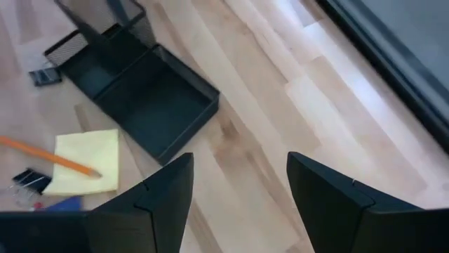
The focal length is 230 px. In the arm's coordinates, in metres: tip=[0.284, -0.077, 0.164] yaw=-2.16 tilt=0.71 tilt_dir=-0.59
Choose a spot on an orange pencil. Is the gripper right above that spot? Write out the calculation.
Orange pencil: at (29, 150)
Going straight down, the gripper lands at: (232, 191)
Offset right in the image ≈ -0.248 m
Offset up in the image ≈ 0.045 m
Image right, in the arm's axes = (cos(yaw), sin(yaw)) = (cos(-2.16), sin(-2.16)) = (-0.556, -0.831)
Image up, in the arm's axes = (-sin(yaw), cos(yaw)) = (0.831, -0.556)
Move = offset right · image right + offset up · image up = -0.248 · (-0.556, -0.831) + 0.045 · (0.831, -0.556) = (0.175, 0.181) m
Target = tip + move = (0.284, -0.077) + (0.175, 0.181) = (0.459, 0.104) m
Distance to move = √(0.175² + 0.181²) = 0.252 m
Lined up (within 0.02 m)? 0.252 ≥ 0.02, so no
